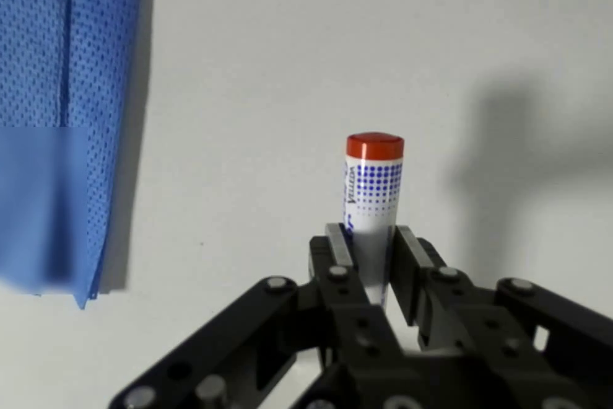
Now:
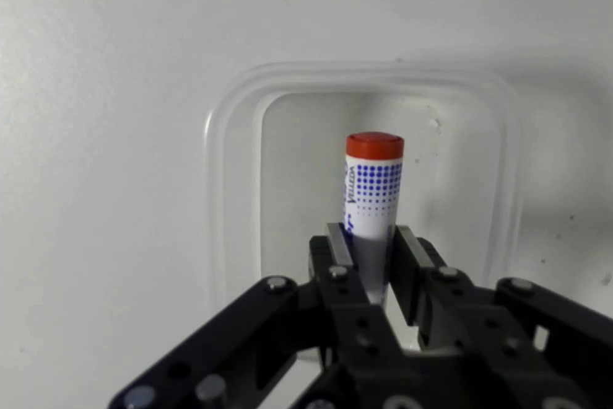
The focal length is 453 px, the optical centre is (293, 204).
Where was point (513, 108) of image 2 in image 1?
hidden
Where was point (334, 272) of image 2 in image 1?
on the gripper
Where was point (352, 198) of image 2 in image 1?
moved
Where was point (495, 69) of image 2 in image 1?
hidden
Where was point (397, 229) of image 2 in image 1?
on the gripper
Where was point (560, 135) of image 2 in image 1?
hidden
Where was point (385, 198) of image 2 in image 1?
moved
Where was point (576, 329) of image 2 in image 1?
on the gripper
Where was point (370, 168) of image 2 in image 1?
moved
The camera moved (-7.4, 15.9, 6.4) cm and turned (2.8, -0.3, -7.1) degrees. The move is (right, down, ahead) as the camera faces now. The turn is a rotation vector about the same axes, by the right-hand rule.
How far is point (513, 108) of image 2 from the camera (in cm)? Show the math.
Same point in image 1: hidden, so can't triangulate
Depth: about 20.4 cm
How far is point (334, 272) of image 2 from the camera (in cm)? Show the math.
Same point in image 1: it moves with the camera, so can't triangulate
Depth: about 12.7 cm
